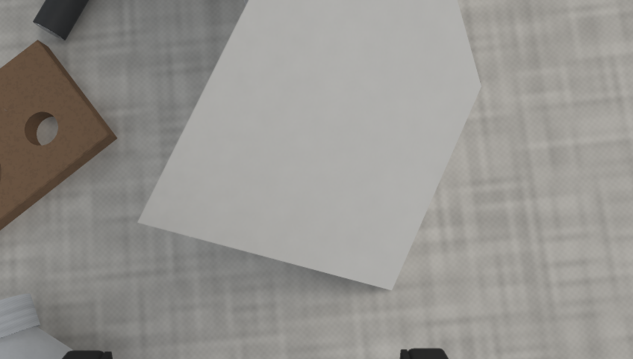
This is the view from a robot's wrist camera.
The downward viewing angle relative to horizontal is 83°.
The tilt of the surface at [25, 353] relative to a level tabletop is 65°.
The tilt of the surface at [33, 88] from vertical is 90°.
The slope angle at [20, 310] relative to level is 80°.
